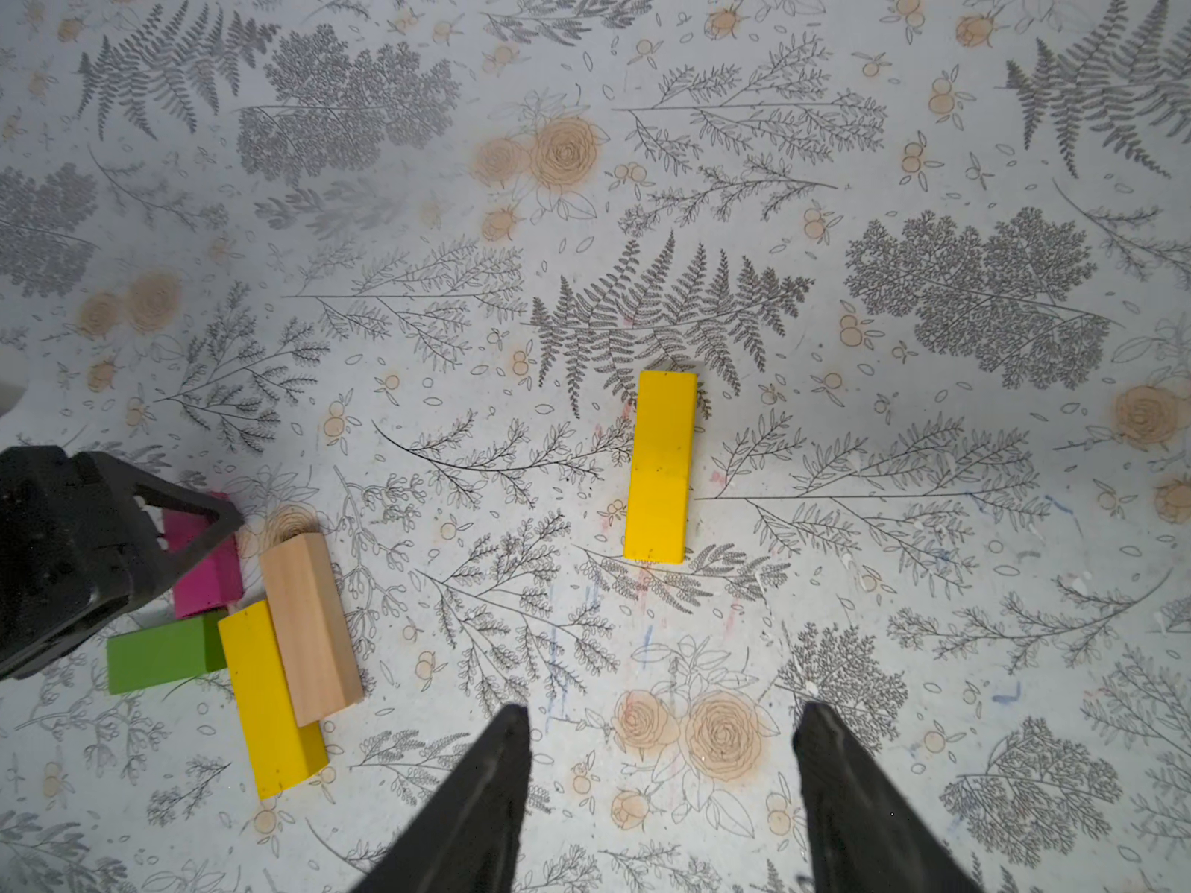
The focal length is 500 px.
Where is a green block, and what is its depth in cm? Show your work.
Position in the image: (171, 652)
Edges: (160, 626), (174, 680)
Size in pixels = sqrt((174 - 160)**2 + (680 - 626)**2) = 56 px
Actual size ~ 2.9 cm
Distance from the camera = focal length * actual size / size in pixels = 500 * 2.9 / 56 = 25.9 cm
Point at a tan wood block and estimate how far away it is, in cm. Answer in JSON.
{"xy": [315, 645], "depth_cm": 26.4}
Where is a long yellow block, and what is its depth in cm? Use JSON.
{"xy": [286, 748], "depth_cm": 25.9}
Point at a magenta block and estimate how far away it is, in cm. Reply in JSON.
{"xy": [211, 587], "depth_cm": 27.6}
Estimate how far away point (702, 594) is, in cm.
25.7
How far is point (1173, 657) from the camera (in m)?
0.227
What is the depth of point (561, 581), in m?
0.267
